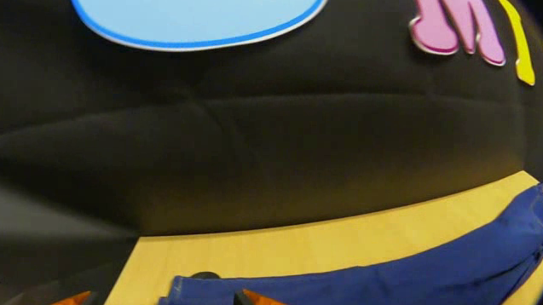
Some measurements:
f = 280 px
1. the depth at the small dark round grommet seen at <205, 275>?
The small dark round grommet seen at <205, 275> sits about 48 cm away.
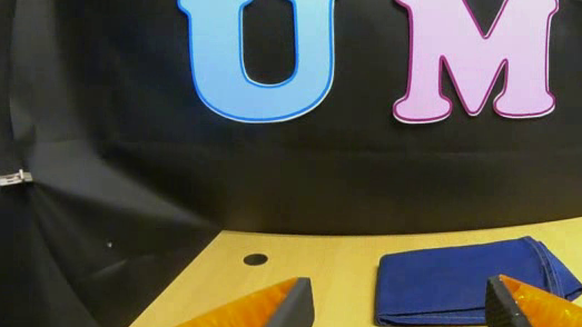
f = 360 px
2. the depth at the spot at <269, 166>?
The spot at <269, 166> sits about 72 cm away.
